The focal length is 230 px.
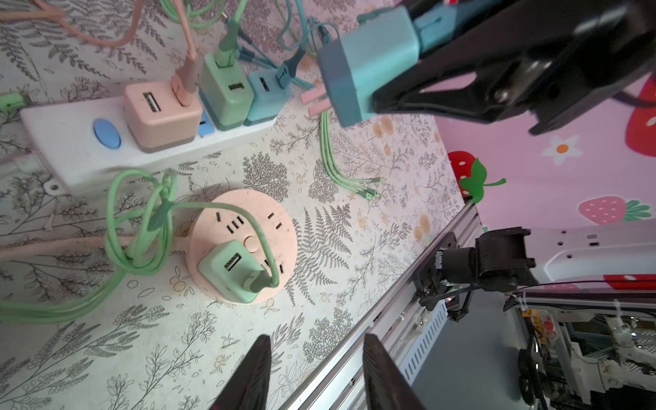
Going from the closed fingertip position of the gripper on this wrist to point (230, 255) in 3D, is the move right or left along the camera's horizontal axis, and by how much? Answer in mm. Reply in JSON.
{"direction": "left", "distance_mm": 60}

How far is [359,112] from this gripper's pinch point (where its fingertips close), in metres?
0.115

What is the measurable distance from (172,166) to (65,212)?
78 mm

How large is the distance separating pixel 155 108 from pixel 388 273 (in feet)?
1.144

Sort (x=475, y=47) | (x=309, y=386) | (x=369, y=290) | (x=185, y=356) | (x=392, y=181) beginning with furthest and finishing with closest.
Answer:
(x=392, y=181) → (x=369, y=290) → (x=309, y=386) → (x=185, y=356) → (x=475, y=47)

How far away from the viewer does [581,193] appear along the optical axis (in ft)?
1.678

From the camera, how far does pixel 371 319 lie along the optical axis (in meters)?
0.331

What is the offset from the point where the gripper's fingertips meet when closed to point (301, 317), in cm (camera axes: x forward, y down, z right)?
(17.0, 5.9, -1.8)

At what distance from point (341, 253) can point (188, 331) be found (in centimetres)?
19.2

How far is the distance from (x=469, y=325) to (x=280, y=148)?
531 mm

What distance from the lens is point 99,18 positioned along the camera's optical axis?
19.9cm

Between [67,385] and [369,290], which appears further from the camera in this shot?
[369,290]

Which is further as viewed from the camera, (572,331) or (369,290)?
(572,331)

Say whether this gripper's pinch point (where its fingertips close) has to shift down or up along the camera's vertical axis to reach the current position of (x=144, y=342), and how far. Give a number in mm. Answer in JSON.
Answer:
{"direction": "down", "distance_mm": 41}

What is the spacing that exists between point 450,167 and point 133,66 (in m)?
0.663

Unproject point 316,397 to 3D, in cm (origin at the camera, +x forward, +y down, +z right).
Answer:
(25.6, 19.1, -0.2)

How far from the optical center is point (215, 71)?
17.5cm

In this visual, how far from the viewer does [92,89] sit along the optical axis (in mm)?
187

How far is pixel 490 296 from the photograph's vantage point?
0.601m

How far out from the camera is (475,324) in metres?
0.519

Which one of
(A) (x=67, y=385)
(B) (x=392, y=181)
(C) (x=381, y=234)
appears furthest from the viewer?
(B) (x=392, y=181)

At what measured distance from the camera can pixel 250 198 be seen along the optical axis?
22.2 centimetres

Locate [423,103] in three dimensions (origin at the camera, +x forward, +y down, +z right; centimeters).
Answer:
(12.7, -5.7, 5.8)

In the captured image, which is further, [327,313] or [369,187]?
[369,187]

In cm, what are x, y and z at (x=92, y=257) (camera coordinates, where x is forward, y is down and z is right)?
(16.9, 2.9, -16.6)

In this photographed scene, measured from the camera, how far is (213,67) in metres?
0.175

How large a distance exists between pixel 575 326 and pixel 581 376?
0.633 feet
